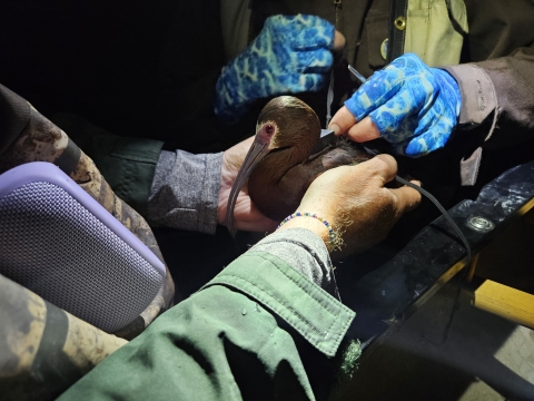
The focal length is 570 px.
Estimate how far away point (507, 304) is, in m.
0.713
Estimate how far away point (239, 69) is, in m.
0.831
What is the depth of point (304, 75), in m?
0.797
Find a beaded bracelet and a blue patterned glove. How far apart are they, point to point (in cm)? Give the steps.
Beaded bracelet: pixel (314, 216), depth ≈ 62.8 cm
Blue patterned glove: pixel (276, 64), depth ≈ 80.0 cm
Difference in the image plane ≈ 21.3 cm
Depth difference = 80.0 - 62.8 = 17.2 cm
Total distance = √(difference in the image plane² + depth difference²) = √(21.3² + 17.2²) = 27.4 cm
